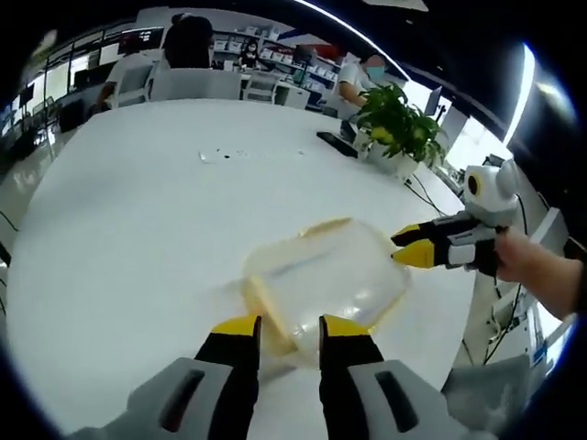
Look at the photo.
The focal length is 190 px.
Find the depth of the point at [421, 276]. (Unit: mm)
313
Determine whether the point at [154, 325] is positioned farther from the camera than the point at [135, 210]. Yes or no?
no
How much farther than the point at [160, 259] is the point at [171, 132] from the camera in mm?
200
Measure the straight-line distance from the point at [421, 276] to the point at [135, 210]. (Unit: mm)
504
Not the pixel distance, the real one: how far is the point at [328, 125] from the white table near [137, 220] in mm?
948
